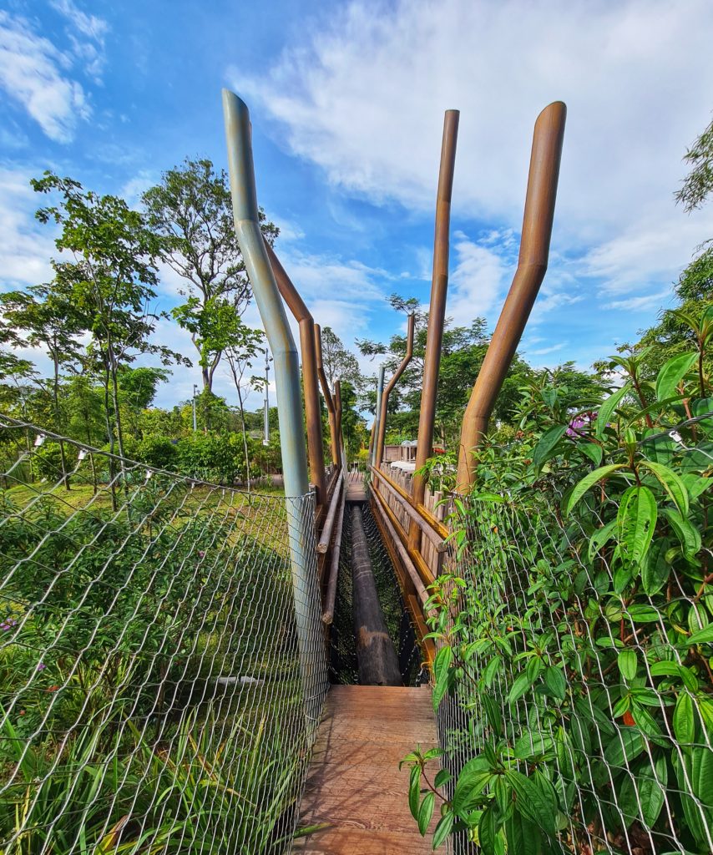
Q: Give an estimate of the overall length of the metal fence post at (283, 401). Report lengths in meters. Digits only.
A: 4.25
Q: distance camera the wooden log at (370, 615)
Report lengths in meters. Digits only.
A: 4.69
Q: Nearer to camera: the bronze colored pole at (436, 311), or the metal fence post at (283, 401)?
A: metal fence post
Q: How broad is the metal fence post at (283, 401) in meters? Digits only.
A: 0.15
